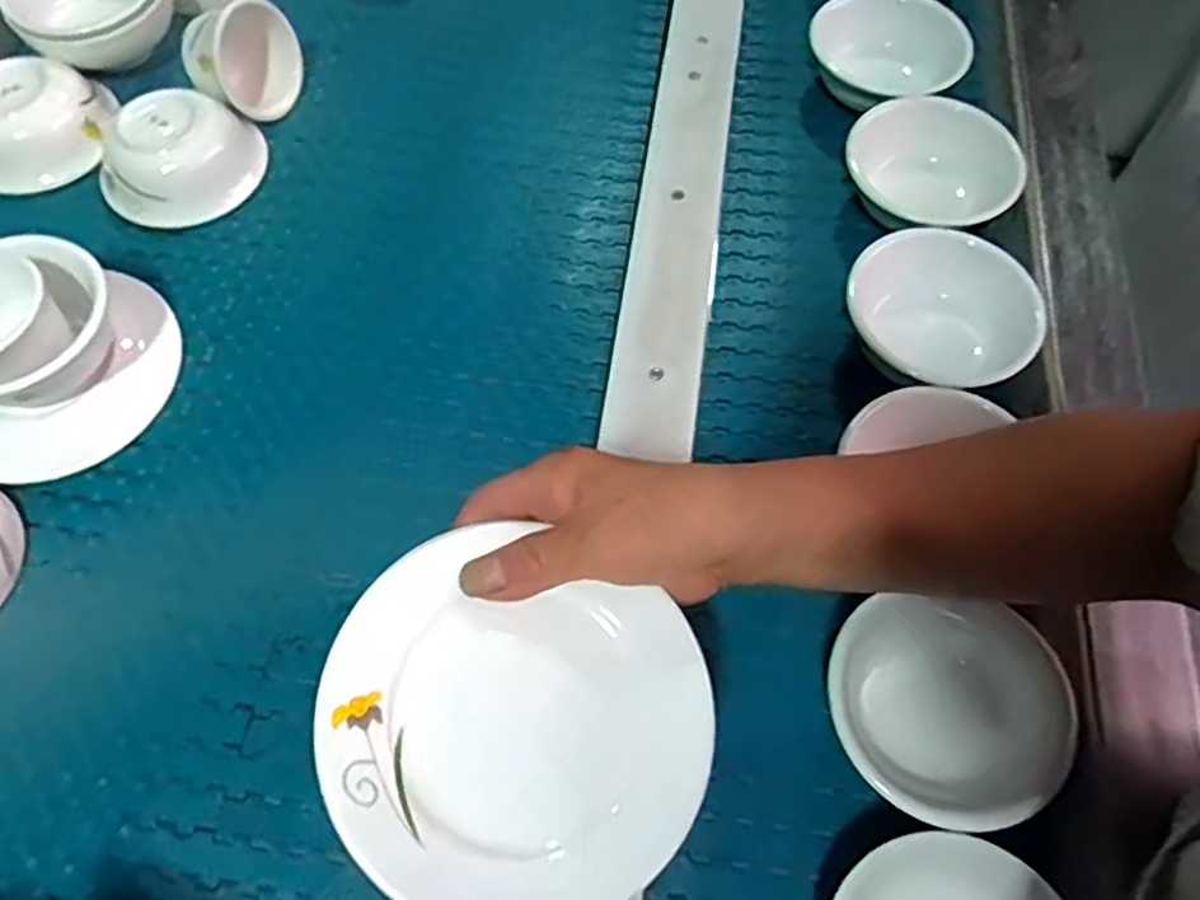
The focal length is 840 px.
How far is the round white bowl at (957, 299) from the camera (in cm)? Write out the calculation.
Edge pixels: (846, 308), (1045, 308)
True size: about 12.2 cm
Size in pixels = 1045 - 846 = 199 px
Depth = focal length * true size / size in pixels = 840 * 12.2 / 199 = 51.5 cm
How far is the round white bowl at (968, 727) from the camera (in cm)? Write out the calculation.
Edge pixels: (829, 713), (1077, 713)
True size: about 12.3 cm
Size in pixels = 1077 - 829 = 248 px
Depth = focal length * true size / size in pixels = 840 * 12.3 / 248 = 41.7 cm
